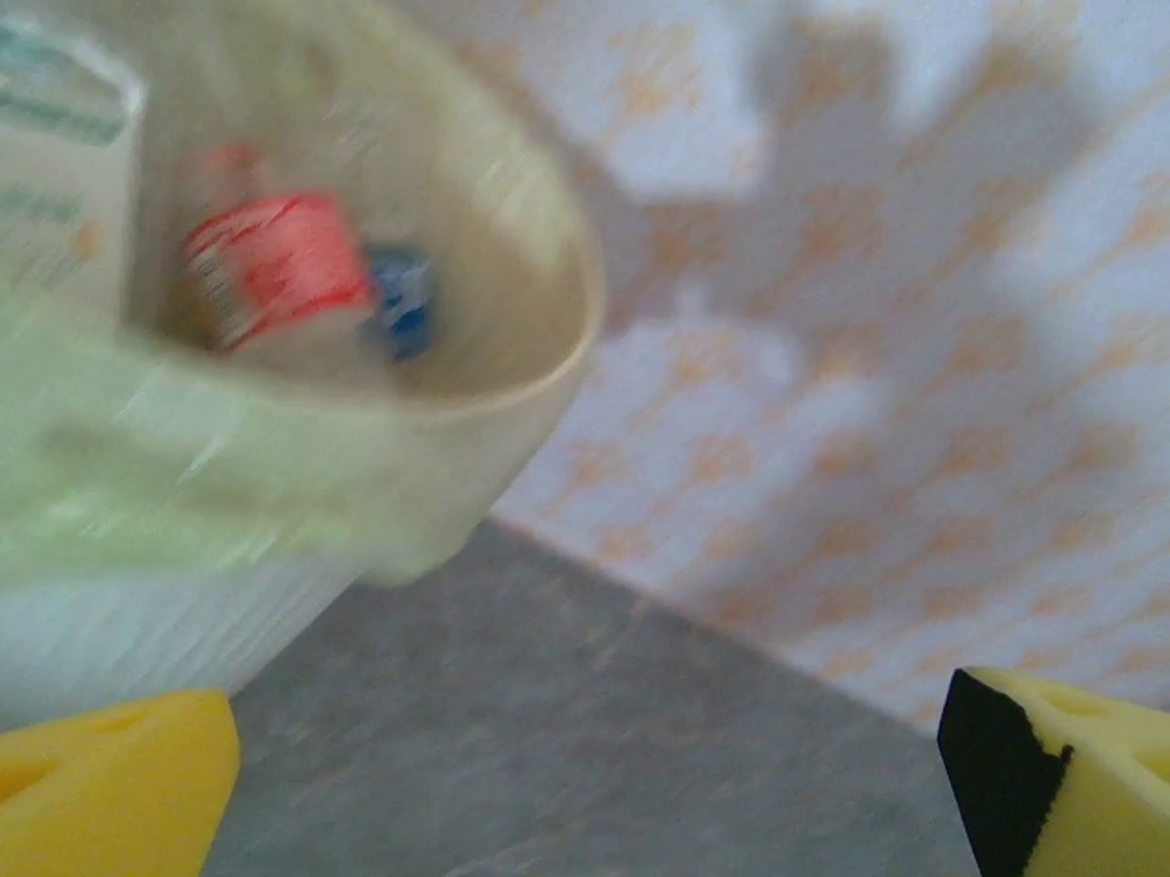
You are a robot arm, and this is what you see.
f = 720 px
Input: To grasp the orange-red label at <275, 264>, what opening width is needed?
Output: 0.060 meters
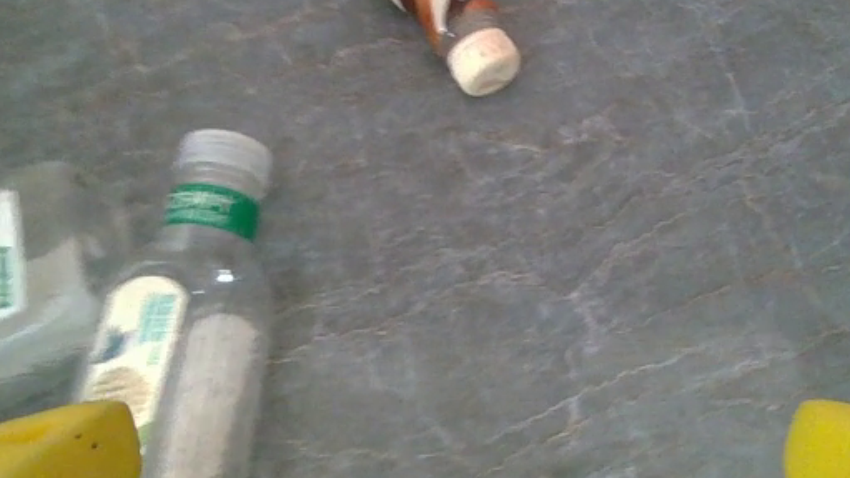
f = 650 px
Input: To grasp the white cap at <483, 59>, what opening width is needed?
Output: 0.031 meters
